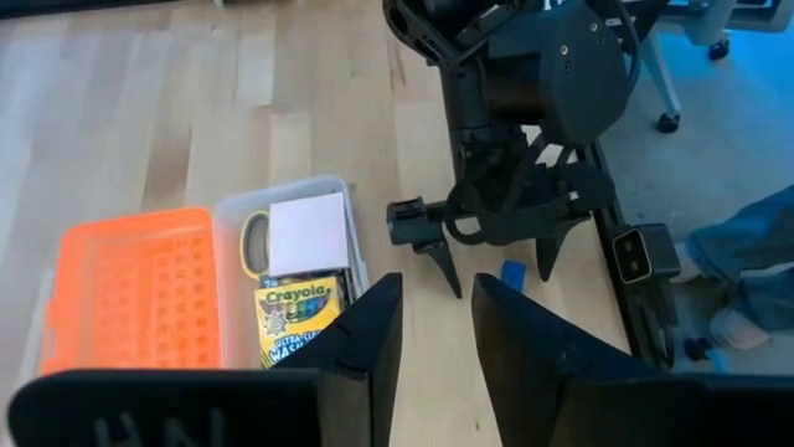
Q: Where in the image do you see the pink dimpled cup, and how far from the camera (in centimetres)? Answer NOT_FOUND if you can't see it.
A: NOT_FOUND
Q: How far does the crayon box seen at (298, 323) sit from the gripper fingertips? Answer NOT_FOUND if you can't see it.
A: ~25.5 cm
